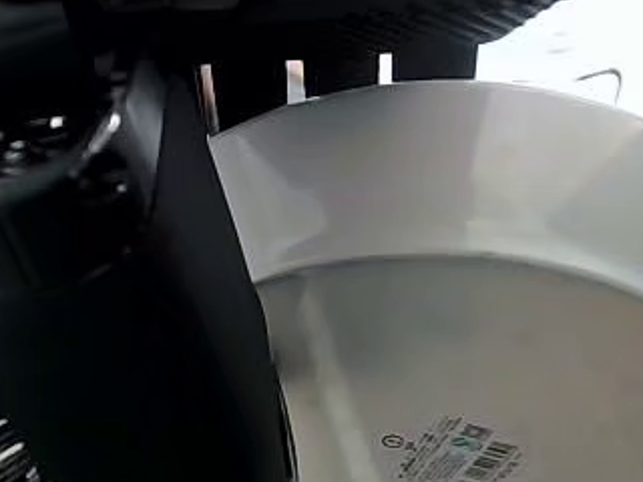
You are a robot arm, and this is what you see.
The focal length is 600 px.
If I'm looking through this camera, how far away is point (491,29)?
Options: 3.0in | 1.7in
3.0in
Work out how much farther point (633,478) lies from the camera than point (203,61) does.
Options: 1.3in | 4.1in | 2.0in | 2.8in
2.8in
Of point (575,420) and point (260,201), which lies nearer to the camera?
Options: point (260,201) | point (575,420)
point (260,201)
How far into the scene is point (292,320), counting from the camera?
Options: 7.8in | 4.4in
4.4in
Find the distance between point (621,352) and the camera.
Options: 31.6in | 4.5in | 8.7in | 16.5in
4.5in
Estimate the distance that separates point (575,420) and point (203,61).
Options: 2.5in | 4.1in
4.1in
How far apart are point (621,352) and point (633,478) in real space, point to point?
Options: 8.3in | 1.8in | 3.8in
1.8in
